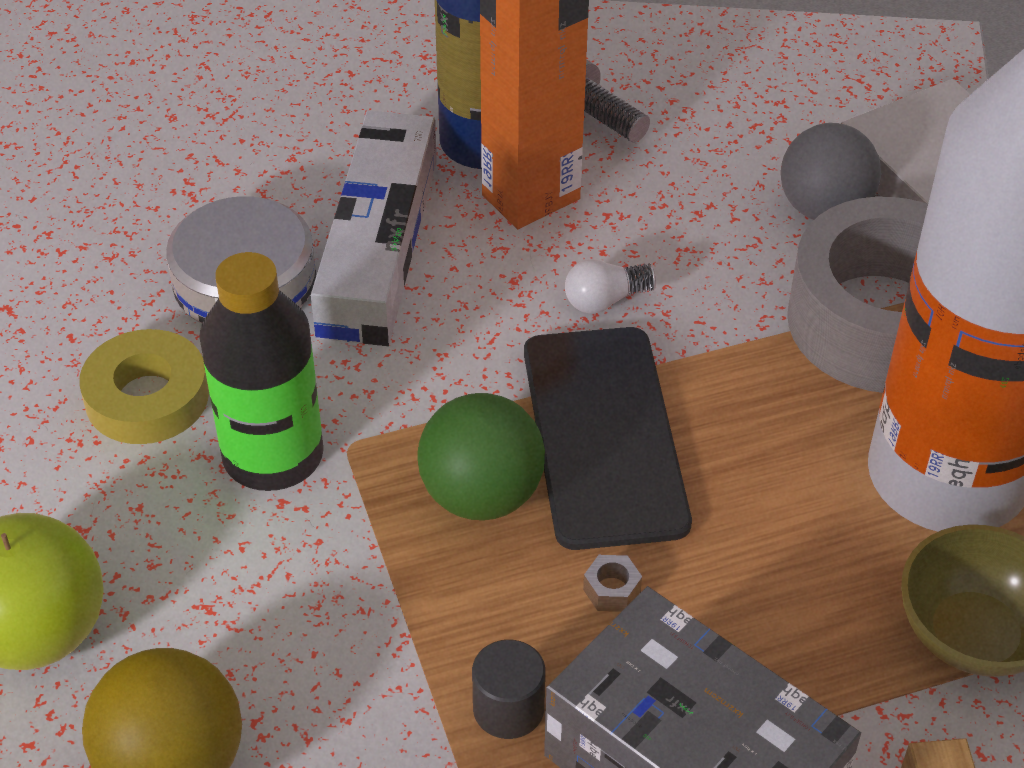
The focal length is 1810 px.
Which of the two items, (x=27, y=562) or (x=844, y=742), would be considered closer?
(x=844, y=742)

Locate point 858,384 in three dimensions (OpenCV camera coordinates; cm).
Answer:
(19.6, 0.0, 102.1)

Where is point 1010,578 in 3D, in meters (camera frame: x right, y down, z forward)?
(0.254, 0.099, 0.921)

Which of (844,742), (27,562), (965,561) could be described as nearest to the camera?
(844,742)

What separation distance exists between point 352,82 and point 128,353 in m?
0.285

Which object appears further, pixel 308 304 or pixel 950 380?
pixel 308 304

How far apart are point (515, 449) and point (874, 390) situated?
0.229 metres

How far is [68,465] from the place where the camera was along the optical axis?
98.6cm

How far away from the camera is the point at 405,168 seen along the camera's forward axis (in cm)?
109.1

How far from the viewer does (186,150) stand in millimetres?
1157

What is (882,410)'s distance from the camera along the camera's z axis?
94.8 cm

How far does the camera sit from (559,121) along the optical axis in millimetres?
1067

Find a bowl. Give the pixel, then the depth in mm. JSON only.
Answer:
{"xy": [969, 598], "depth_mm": 923}

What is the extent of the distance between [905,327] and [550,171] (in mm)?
280

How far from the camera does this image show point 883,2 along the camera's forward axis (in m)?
2.381

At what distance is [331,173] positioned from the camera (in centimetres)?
114.3

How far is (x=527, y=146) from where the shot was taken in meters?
1.064

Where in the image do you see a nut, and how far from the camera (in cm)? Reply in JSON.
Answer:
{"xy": [612, 570], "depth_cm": 93.1}

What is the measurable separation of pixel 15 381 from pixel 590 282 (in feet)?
1.090
